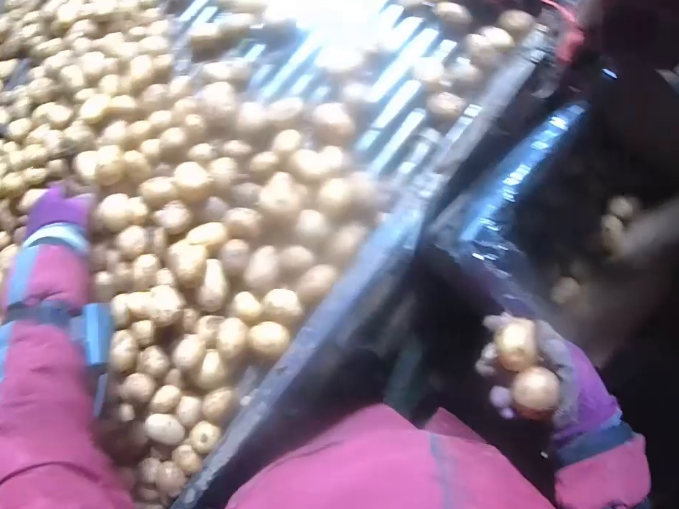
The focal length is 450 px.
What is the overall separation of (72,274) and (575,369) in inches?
19.47

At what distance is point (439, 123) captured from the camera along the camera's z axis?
0.540 meters

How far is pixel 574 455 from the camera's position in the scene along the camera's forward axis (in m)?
0.344

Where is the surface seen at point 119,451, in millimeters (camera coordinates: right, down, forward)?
(-299, 256, 513)

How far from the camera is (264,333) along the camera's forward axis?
1.698ft

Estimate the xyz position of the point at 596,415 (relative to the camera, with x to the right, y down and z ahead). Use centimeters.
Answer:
(23.7, 13.8, 34.4)

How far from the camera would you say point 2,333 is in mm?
307

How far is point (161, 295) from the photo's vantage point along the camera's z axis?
1.680 feet

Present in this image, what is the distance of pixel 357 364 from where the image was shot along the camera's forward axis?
130.8cm

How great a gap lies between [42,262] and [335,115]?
37.5 centimetres

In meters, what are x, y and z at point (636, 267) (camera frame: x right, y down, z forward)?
(0.467, 0.003, 0.601)

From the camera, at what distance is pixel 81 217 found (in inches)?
18.24

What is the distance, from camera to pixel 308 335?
50.6cm

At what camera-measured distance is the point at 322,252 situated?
533 mm
